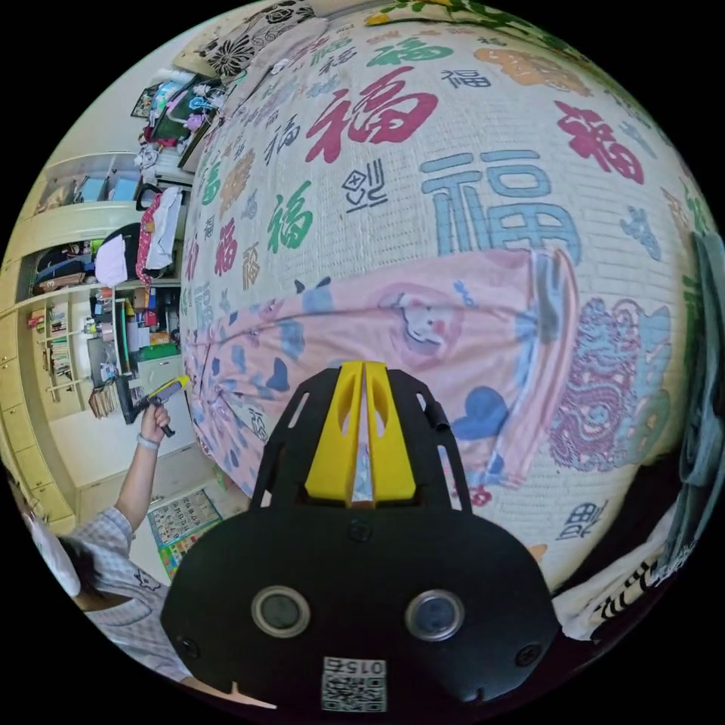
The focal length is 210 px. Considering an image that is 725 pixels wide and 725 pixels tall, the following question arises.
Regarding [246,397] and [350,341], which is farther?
[246,397]

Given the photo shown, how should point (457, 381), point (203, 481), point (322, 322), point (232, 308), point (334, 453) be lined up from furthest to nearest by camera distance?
point (203, 481) > point (232, 308) > point (322, 322) > point (457, 381) > point (334, 453)

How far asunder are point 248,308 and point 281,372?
0.135m

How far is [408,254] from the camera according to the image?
0.172 meters

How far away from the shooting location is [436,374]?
176 mm

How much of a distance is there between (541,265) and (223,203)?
0.612 meters

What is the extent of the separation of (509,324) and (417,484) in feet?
0.472

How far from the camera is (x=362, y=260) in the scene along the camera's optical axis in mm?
195

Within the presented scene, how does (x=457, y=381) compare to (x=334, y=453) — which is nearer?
(x=334, y=453)

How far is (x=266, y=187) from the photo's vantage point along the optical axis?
25.3cm

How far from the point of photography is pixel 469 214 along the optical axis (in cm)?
13.7

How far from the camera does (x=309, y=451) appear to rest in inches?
2.74

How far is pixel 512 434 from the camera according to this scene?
0.492 feet

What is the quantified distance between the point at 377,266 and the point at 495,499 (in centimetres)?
26.0

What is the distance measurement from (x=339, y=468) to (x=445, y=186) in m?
0.223

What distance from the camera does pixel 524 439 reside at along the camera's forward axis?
14.5cm

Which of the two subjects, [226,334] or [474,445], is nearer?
[474,445]

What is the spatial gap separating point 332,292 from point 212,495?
2.223m

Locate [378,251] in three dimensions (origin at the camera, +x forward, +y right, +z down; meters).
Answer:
(0.185, 0.013, -0.110)

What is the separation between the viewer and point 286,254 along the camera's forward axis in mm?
247

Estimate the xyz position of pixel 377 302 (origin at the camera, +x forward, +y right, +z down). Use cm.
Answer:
(19.3, 1.2, -6.1)

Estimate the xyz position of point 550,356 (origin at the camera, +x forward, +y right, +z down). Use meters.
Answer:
(0.128, 0.144, -0.009)

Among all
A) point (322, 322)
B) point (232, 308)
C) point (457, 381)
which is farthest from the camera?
point (232, 308)
